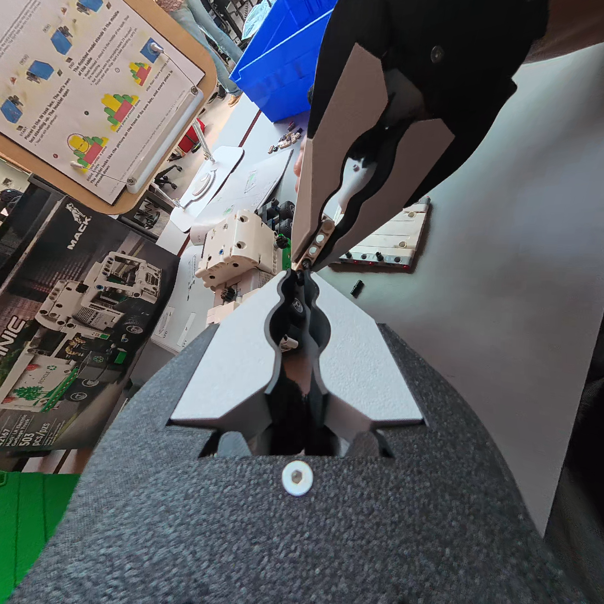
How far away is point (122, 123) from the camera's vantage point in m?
0.427

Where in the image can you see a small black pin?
(299, 276)

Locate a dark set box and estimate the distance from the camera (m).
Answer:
(75, 310), 0.380 m

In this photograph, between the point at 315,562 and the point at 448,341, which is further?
the point at 448,341

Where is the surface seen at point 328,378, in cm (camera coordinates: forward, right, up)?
(7.5, 0.8, -2.3)

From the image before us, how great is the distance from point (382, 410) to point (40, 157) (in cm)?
61.7

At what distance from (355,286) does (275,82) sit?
401 mm

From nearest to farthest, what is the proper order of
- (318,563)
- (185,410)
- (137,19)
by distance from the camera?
(318,563) → (185,410) → (137,19)

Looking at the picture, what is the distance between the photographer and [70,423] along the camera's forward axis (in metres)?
0.394

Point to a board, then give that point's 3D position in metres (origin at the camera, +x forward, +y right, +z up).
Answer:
[97,81], at (0.412, -0.332, 0.358)

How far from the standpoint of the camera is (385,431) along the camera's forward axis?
0.203 ft

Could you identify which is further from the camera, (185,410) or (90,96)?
(90,96)

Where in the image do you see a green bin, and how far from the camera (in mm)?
[29, 522], 306 mm

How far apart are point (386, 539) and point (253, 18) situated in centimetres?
345.3

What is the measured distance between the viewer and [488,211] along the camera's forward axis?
0.680ft

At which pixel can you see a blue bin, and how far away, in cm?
(287, 65), 38.2 cm

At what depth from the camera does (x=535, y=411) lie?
14.8 centimetres

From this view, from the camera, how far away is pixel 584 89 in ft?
0.658

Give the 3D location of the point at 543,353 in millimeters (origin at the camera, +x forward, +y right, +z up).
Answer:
(156, 149, -32)

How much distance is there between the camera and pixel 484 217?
0.207 meters

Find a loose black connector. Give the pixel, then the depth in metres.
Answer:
(357, 288), 0.247 metres

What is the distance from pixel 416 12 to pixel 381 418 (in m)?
0.155

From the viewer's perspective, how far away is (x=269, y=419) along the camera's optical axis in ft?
0.237
